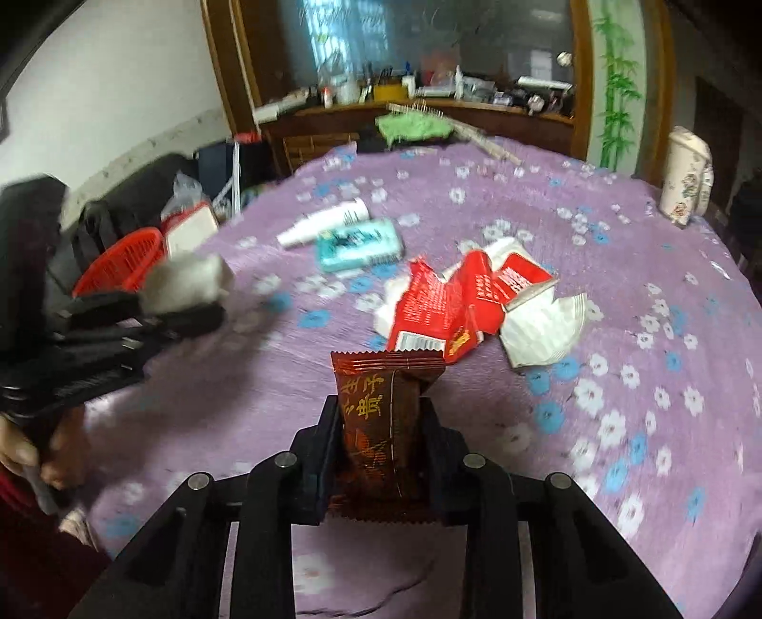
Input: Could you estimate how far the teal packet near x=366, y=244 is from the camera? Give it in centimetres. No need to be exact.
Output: 25 centimetres.
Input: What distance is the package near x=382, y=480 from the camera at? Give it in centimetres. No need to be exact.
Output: It's roughly 9 centimetres from the lens.
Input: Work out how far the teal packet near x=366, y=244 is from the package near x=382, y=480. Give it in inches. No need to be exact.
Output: 8 inches
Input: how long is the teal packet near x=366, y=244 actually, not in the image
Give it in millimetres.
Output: close to 75 millimetres
